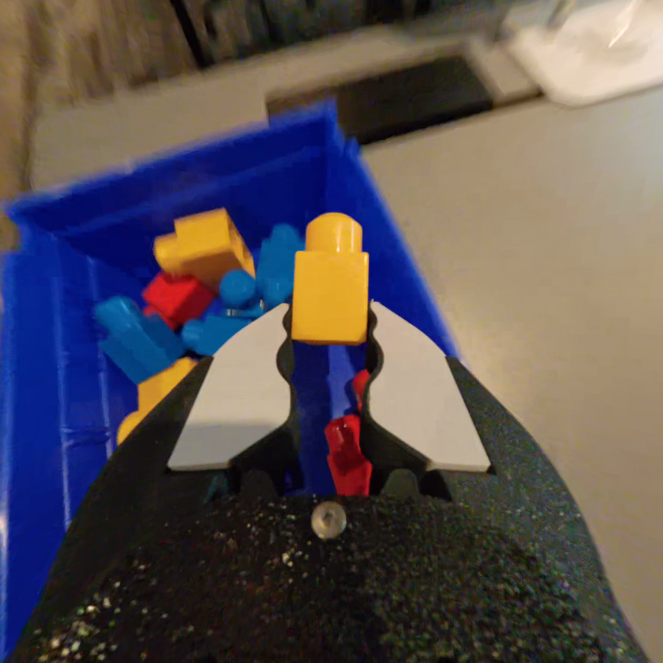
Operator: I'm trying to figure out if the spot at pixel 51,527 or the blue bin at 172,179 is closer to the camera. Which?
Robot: the spot at pixel 51,527
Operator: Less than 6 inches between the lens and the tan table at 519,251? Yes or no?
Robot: No.
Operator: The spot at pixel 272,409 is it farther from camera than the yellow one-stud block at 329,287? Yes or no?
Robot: No.
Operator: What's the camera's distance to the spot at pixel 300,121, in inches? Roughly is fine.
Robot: Its depth is about 7 inches.
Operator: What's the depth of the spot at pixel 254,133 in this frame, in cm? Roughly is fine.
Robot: Approximately 18 centimetres.
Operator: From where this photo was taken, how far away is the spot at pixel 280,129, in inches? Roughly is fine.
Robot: The depth is 7 inches.
